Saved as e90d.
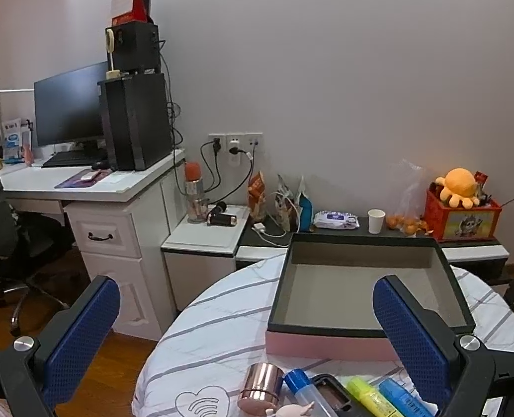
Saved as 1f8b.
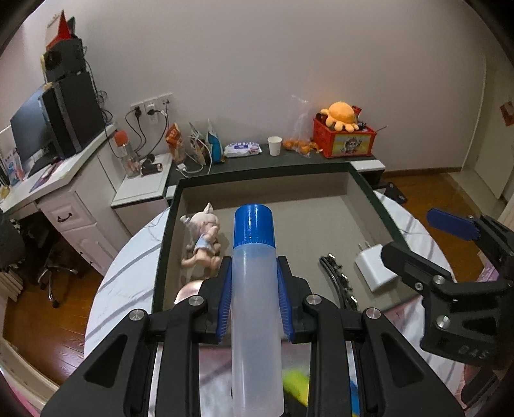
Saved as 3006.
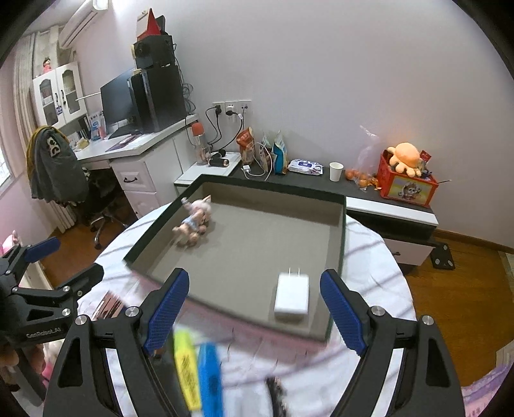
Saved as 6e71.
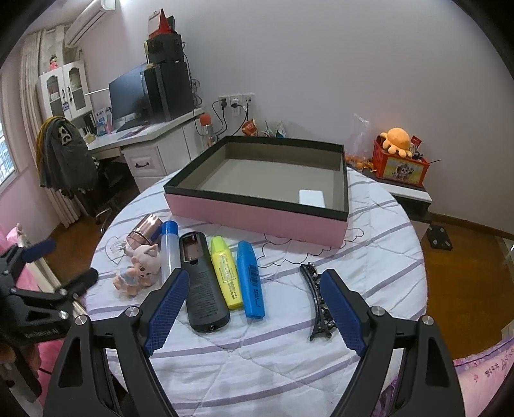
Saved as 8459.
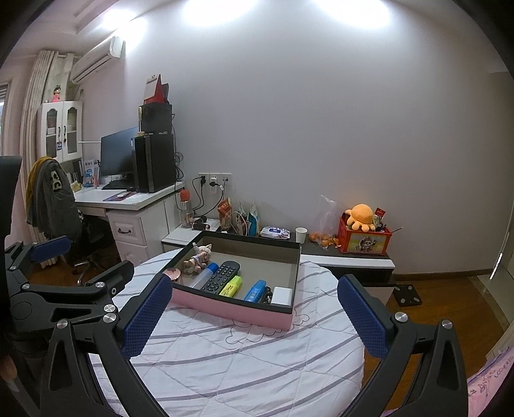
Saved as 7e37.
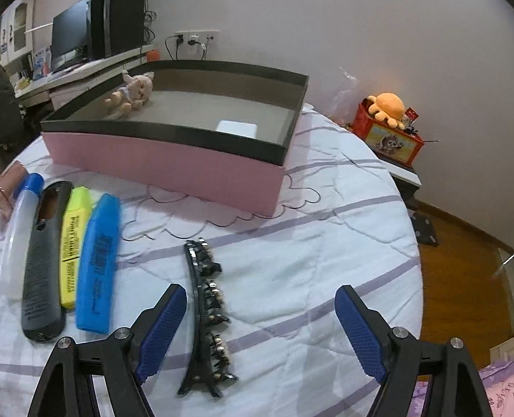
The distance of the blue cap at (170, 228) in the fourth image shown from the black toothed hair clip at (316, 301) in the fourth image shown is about 8.2 inches.
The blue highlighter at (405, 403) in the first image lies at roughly 10.4 inches from the camera.
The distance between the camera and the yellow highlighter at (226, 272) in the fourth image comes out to 8.7 inches.
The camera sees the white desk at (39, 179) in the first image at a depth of 43.9 inches.
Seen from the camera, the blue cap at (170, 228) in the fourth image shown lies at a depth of 10.1 inches.
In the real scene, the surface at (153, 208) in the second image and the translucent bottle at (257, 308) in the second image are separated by 34.8 inches, point to point.
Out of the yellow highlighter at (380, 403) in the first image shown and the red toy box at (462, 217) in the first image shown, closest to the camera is the yellow highlighter.
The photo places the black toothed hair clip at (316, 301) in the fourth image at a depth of 7.3 inches.
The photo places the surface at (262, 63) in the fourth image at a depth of 35.2 inches.
